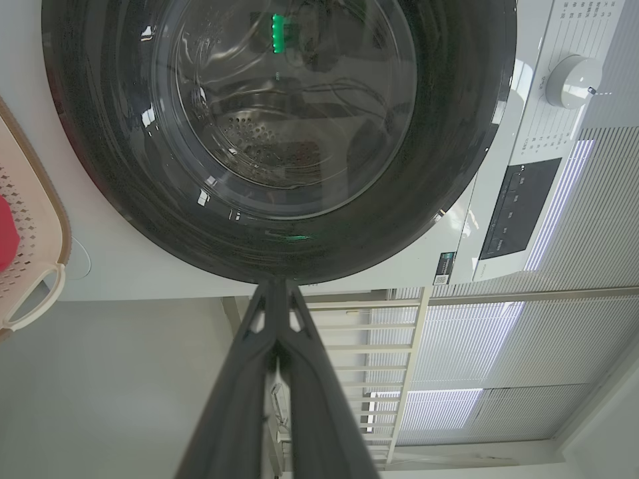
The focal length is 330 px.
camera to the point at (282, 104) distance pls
about 16.4 inches

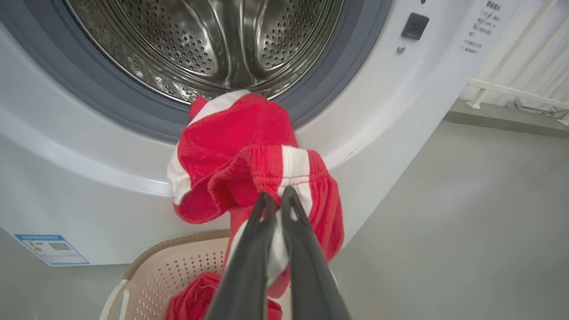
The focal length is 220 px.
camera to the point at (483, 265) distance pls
about 22.6 inches

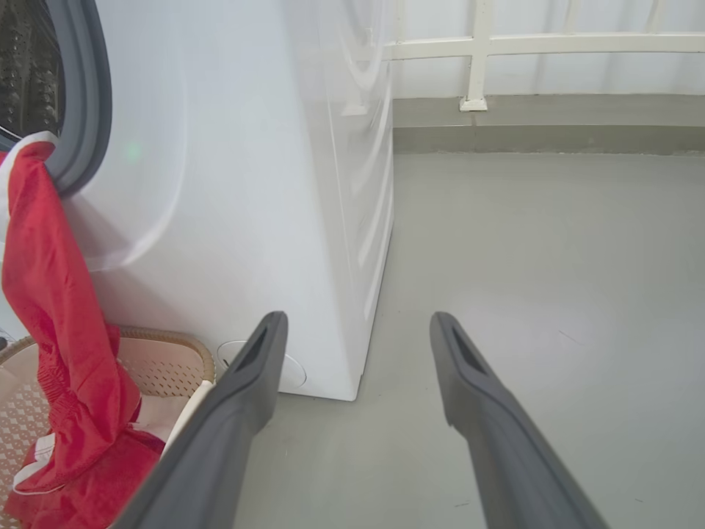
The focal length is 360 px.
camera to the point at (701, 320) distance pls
about 20.4 inches

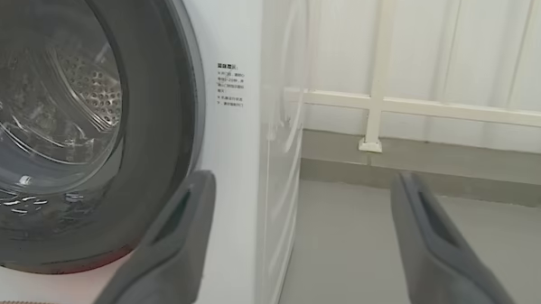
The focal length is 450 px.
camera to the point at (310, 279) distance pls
about 36.4 inches

